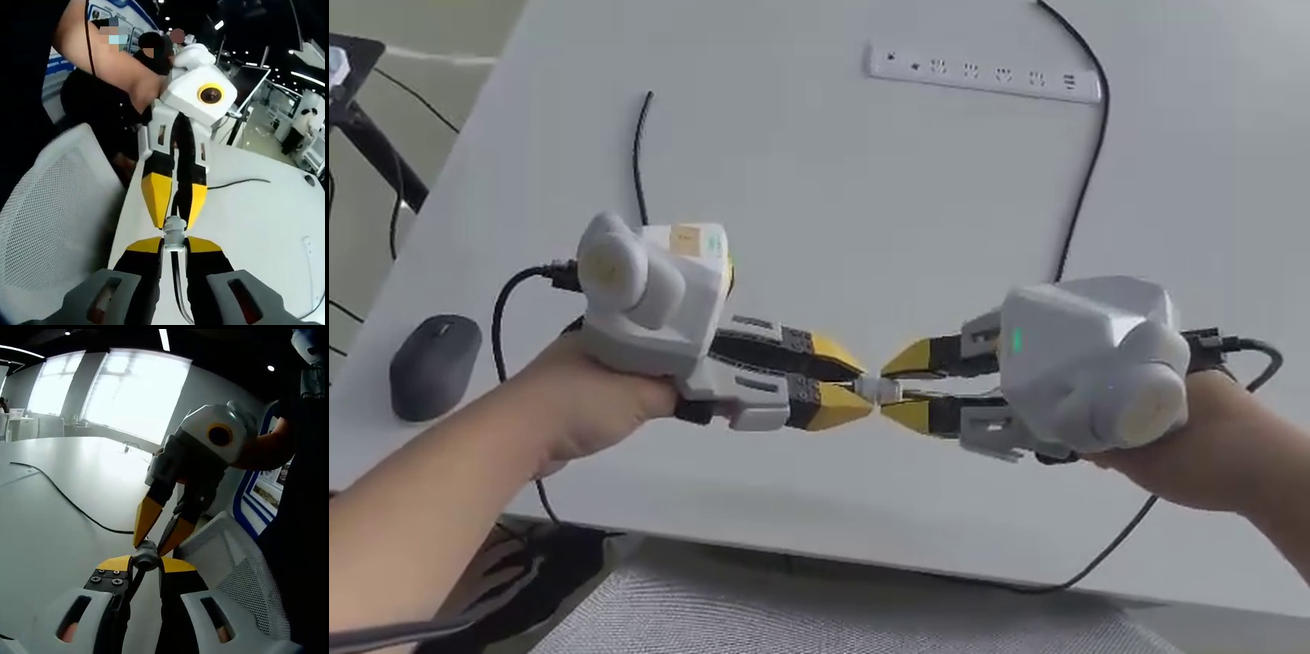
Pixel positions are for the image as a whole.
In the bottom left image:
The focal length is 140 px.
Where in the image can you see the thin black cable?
(129, 589)

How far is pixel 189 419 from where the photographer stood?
0.14 m

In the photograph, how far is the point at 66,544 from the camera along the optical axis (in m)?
0.24

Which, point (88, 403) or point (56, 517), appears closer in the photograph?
point (56, 517)

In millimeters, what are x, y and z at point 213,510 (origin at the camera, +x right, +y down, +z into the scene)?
(919, 326, 2435)

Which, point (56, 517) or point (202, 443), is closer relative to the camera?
point (202, 443)

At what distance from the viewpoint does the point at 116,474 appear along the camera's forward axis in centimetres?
71.9

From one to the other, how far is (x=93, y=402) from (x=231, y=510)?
10.909ft

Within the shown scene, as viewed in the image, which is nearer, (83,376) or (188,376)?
(188,376)

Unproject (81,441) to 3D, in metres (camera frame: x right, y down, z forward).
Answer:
(-0.780, -0.497, 1.181)

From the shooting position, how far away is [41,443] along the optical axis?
0.72 meters

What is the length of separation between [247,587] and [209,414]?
28.4 cm

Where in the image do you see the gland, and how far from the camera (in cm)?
(144,558), 11.0 cm

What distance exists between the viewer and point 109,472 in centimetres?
70.2

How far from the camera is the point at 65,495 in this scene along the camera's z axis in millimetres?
372

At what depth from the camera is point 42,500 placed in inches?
12.01

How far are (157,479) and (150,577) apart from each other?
0.742 feet

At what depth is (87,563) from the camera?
0.23m

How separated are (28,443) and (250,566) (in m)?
1.29
